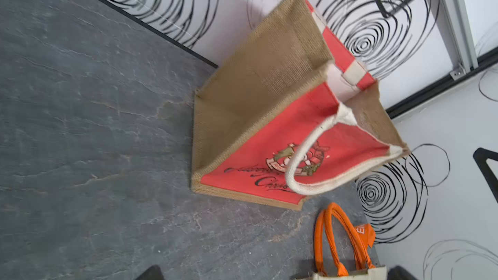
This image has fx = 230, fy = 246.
Would panning the wrist camera slightly left bring the white handle at (344, 116) nearer the image centre? Answer in JSON.

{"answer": "no"}

Which vertical line of a 3x3 composition grid lies closer to the white handle at (344, 116): left or right? Answer in JSON.

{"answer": "right"}

